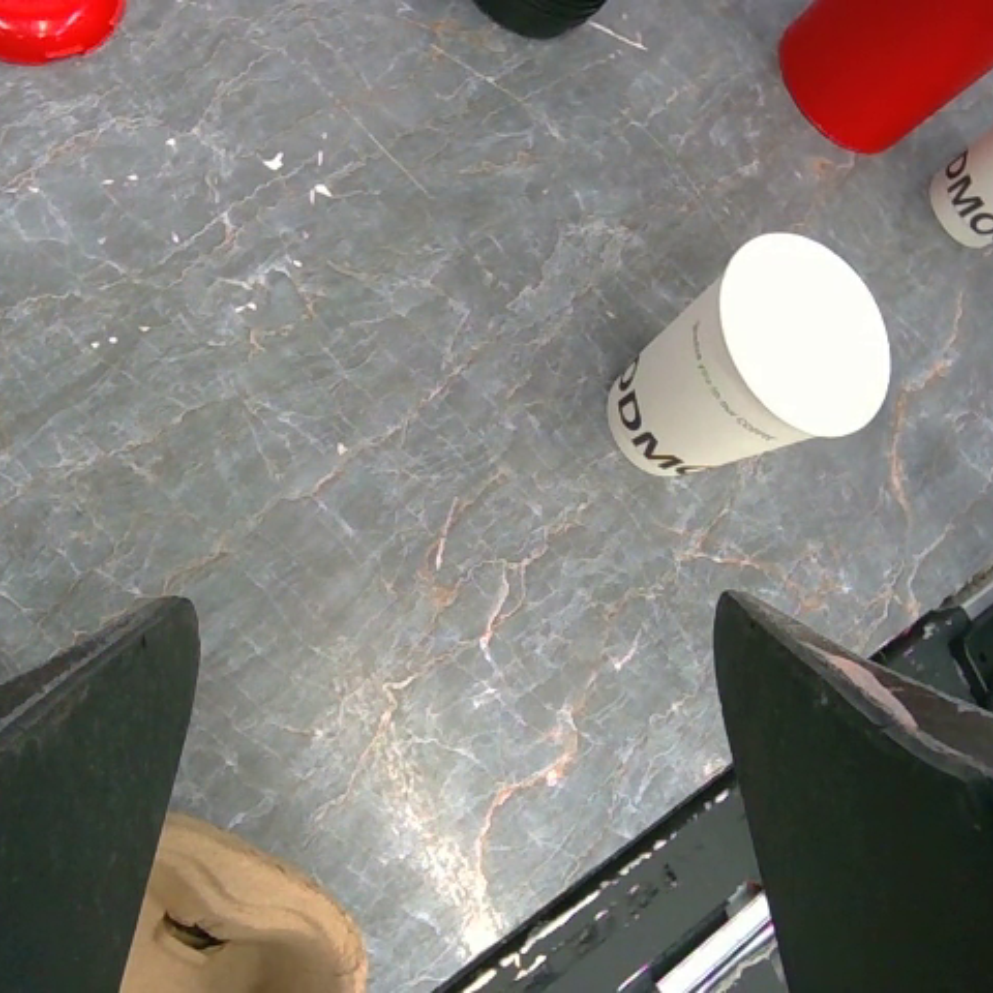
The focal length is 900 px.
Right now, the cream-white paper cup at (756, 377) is 239 mm from the gripper tips.
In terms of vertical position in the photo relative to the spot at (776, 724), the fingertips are further up.
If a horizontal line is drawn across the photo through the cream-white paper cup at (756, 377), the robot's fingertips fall below it.
